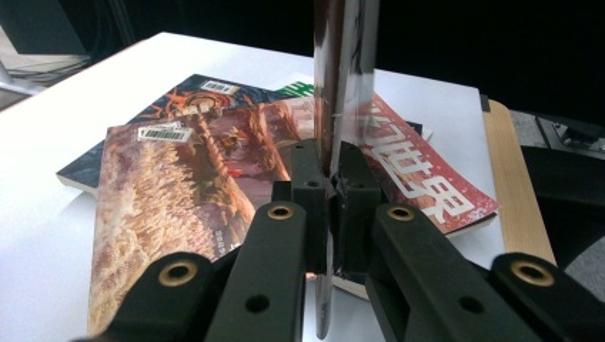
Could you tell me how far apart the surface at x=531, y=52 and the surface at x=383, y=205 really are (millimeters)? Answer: approximately 1317mm
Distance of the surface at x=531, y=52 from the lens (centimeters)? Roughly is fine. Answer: approximately 106cm
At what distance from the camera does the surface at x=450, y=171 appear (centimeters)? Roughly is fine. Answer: approximately 24cm
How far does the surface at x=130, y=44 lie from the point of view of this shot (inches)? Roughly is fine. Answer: approximately 56in
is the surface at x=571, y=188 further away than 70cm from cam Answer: no
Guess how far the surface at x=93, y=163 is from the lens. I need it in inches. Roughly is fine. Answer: approximately 10in
